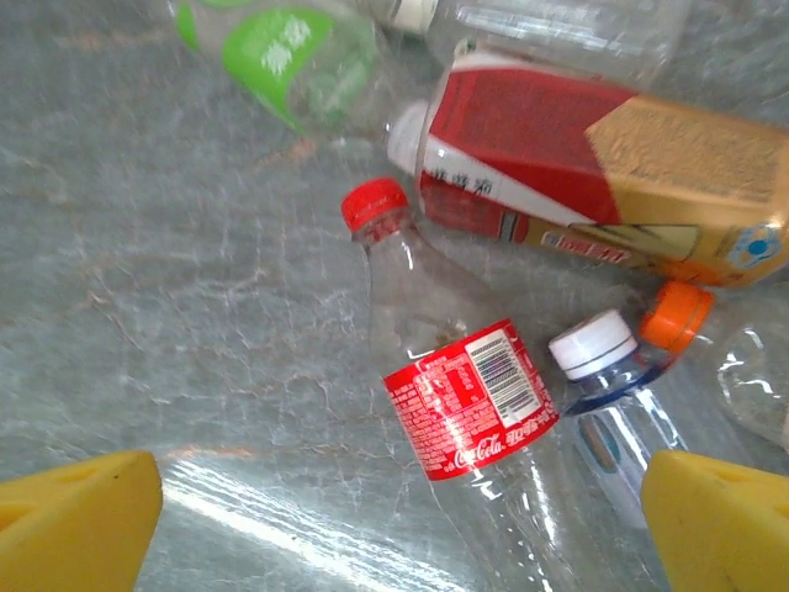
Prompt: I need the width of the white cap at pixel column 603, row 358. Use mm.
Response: 20

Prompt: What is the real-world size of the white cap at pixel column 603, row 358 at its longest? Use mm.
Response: 31

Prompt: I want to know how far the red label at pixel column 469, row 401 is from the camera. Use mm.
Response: 179

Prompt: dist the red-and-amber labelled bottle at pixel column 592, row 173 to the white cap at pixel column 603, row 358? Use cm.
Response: 7.2

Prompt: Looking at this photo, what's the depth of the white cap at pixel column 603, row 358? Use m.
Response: 0.190

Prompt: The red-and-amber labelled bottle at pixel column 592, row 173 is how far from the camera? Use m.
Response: 0.175

